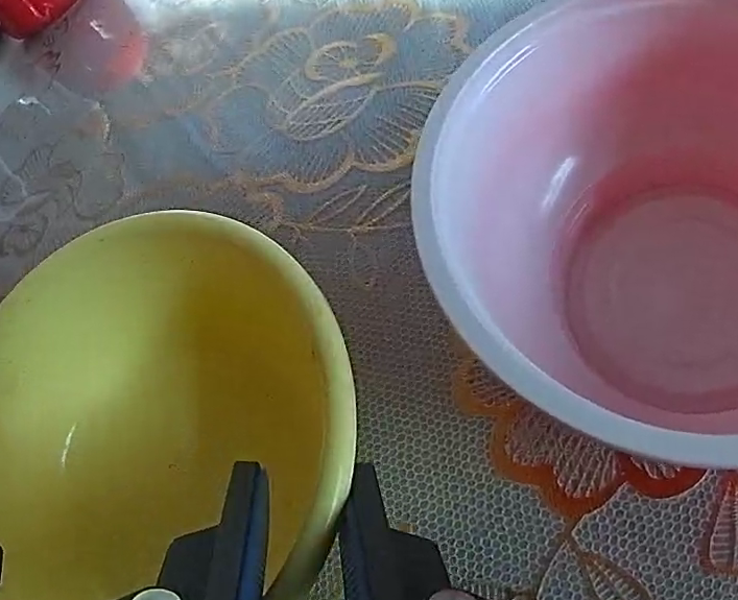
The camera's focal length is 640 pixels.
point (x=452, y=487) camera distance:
0.148 m.
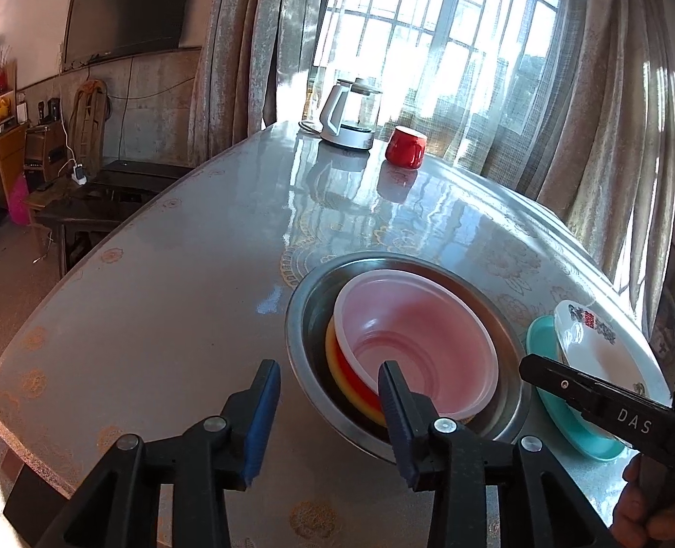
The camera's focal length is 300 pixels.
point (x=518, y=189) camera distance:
1.074 m.
